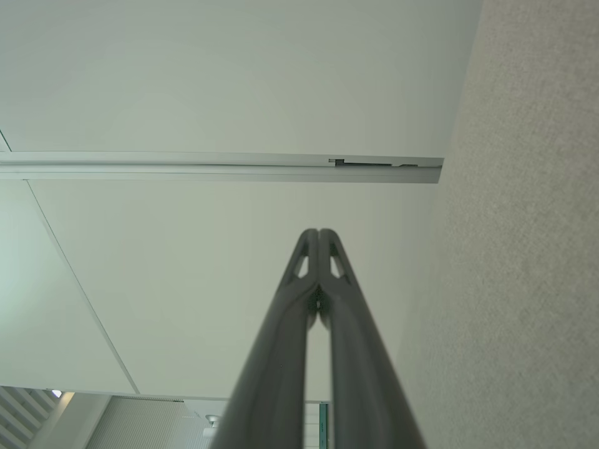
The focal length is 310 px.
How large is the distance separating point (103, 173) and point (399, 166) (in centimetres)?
70.3

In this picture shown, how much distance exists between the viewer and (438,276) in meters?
0.36

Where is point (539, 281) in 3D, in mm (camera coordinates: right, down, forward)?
(156, 37, 184)

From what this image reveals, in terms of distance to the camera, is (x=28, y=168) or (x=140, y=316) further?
(x=140, y=316)

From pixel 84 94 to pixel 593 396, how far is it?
881 mm

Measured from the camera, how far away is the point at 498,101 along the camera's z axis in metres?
0.24

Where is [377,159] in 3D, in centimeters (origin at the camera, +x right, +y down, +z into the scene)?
(17.8, -15.0, 68.4)

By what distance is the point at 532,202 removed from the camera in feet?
0.63

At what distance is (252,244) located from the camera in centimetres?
84.5

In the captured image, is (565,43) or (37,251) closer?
(565,43)

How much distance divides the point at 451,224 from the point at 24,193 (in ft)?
3.25

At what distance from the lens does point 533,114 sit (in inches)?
7.55

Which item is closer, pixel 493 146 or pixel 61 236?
pixel 493 146

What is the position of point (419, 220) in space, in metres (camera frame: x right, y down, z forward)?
(0.305, -0.011, 0.755)

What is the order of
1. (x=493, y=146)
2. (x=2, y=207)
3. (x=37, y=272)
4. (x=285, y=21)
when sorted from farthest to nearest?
(x=37, y=272) → (x=2, y=207) → (x=285, y=21) → (x=493, y=146)

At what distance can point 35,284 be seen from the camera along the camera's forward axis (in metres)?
0.97

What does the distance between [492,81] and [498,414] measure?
0.28 m

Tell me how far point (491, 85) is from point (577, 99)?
114 millimetres

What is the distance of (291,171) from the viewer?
0.72 metres

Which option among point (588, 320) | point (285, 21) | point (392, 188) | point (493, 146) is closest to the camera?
point (588, 320)

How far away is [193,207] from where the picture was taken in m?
0.79

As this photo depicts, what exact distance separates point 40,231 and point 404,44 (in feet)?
3.33

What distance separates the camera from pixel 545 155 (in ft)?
0.59
